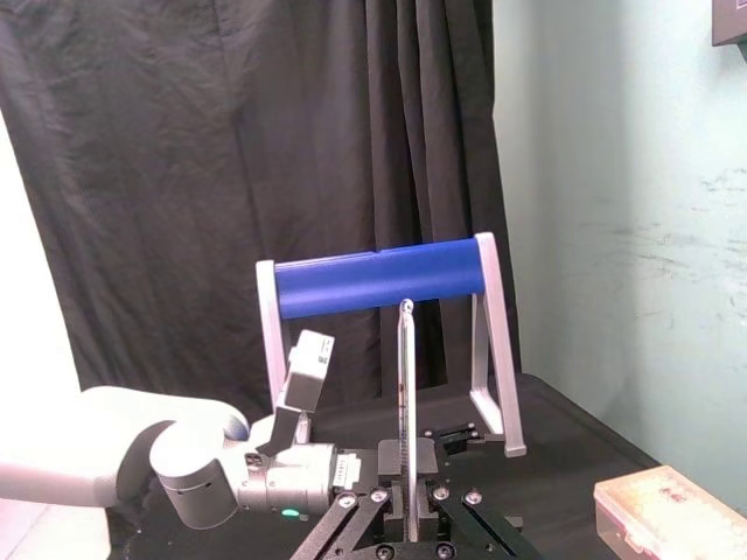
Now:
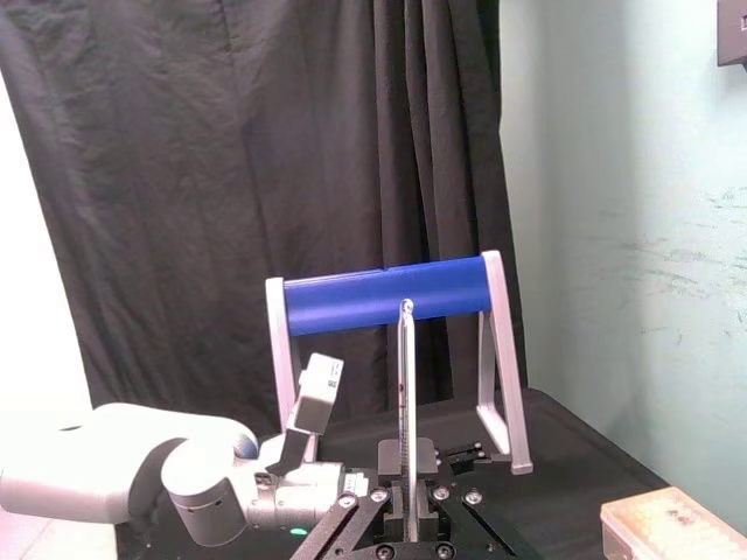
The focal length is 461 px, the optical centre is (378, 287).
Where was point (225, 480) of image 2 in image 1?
[215, 461]
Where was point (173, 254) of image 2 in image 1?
[163, 243]
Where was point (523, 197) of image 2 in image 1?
[516, 184]
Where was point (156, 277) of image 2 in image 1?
[147, 266]
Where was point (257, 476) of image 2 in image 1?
[247, 457]
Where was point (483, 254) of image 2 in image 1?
[477, 236]
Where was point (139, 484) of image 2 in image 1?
[127, 467]
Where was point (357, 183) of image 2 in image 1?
[350, 170]
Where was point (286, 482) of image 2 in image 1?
[277, 463]
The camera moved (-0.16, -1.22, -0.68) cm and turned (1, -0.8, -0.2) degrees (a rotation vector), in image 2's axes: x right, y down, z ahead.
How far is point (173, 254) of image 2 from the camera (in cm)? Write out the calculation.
In image 1: (163, 243)
Lens distortion: small
Without the rotation = (163, 243) rotated by (-1, 0.8, 0.2) degrees = (171, 251)
Parallax in y = 251 - 254 = -3 px, too small to triangulate
Depth: about 132.3 cm
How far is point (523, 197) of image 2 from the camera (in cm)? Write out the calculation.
In image 1: (516, 184)
Lens distortion: small
Without the rotation = (516, 184) rotated by (-1, 0.8, 0.2) degrees = (523, 192)
Parallax in y = 192 - 197 = -5 px, too small to triangulate
Depth: about 129.6 cm
